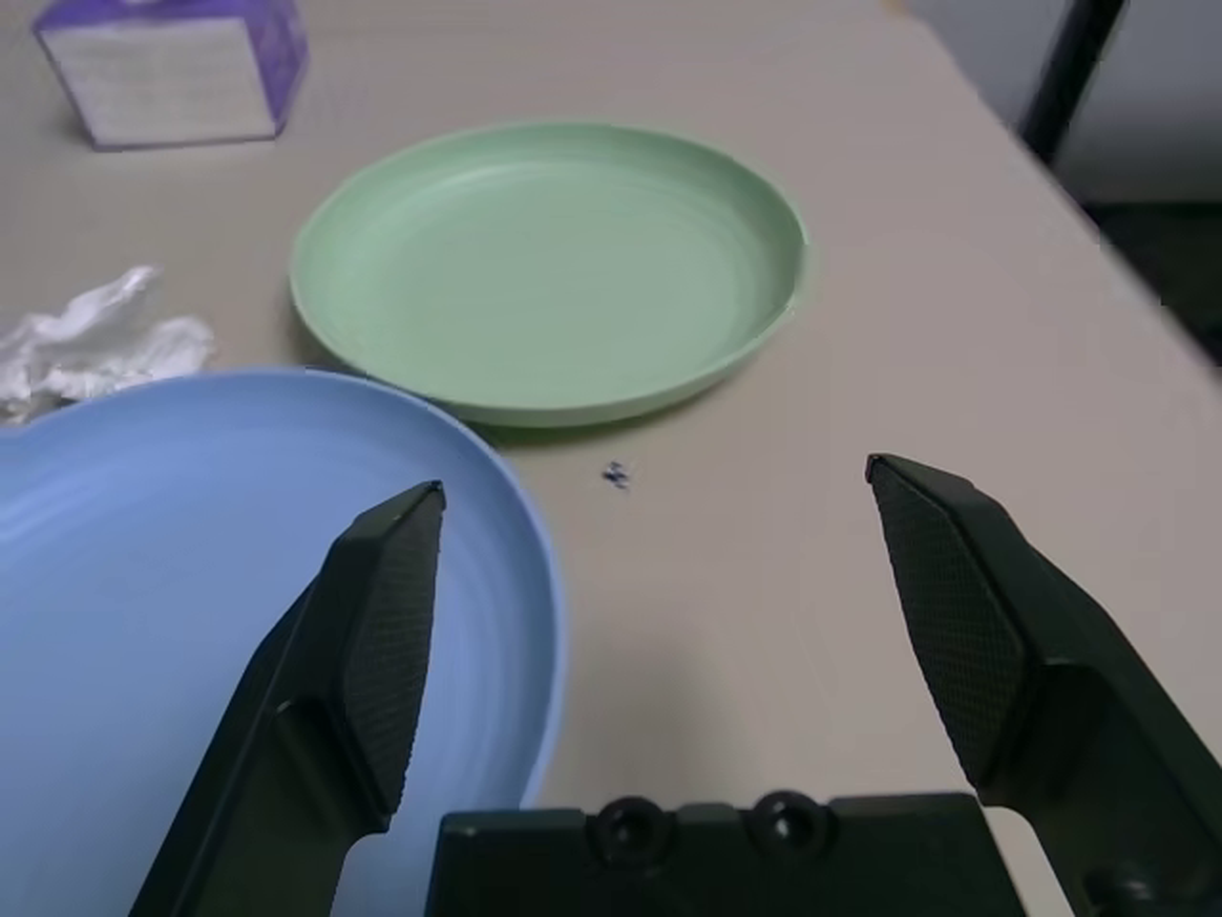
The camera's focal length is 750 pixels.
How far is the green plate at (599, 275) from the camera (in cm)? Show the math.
Physical size ≈ 19.3 cm
Opposite edges: (291, 275), (799, 275)
Size in pixels = 799 − 291 = 508 px
Depth = focal length × physical size / size in pixels = 750 × 19.3 / 508 = 28.5 cm
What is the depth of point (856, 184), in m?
0.372
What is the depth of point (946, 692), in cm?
9.9
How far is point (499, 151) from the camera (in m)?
0.357
